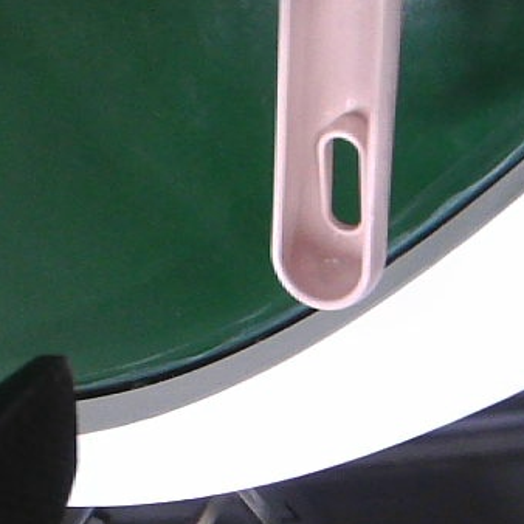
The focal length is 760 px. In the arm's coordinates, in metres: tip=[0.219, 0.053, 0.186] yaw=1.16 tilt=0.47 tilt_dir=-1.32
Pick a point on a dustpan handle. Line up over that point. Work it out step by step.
Dustpan handle: at (343, 106)
Where the gripper would land: (515, 7)
Gap right in the picture: about -0.032 m
Gap up in the picture: about -0.005 m
Picture right, in the arm's axes = (cos(yaw), sin(yaw)) = (cos(1.16), sin(1.16)) = (0.399, 0.917)
Picture up, in the arm's axes = (-sin(yaw), cos(yaw)) = (-0.917, 0.399)
Move = gap right * picture right + gap up * picture up = -0.032 * (0.399, 0.917) + (-0.005) * (-0.917, 0.399) = (-0.008, -0.031) m
Goal = tip + move = (0.219, 0.053) + (-0.008, -0.031) = (0.211, 0.022) m
Distance to move = sqrt((-0.008)^2 + (-0.031)^2) = 0.032 m
Lined up already (within 0.02 m)? 0.032 >= 0.02, so no
